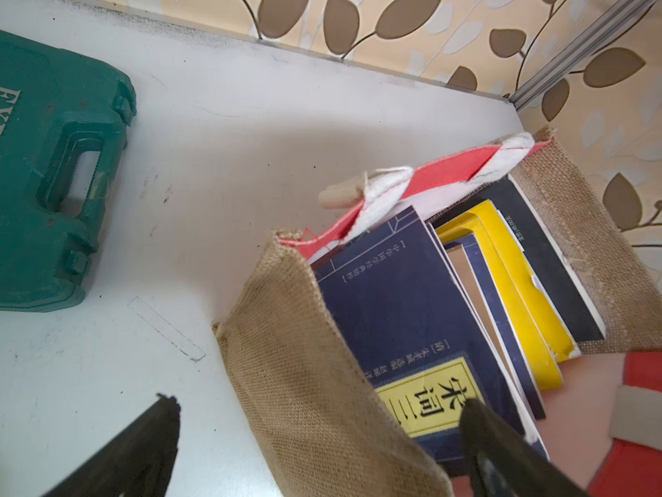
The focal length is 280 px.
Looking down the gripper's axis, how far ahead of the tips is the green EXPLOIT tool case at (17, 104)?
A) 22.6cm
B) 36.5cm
A) 22.6cm
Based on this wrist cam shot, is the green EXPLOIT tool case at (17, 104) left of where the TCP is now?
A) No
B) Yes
B) Yes
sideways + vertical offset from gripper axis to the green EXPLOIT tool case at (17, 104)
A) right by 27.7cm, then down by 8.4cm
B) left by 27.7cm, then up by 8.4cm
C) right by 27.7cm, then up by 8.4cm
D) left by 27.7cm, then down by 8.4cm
B) left by 27.7cm, then up by 8.4cm
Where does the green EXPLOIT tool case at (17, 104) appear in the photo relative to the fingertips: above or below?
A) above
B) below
A) above
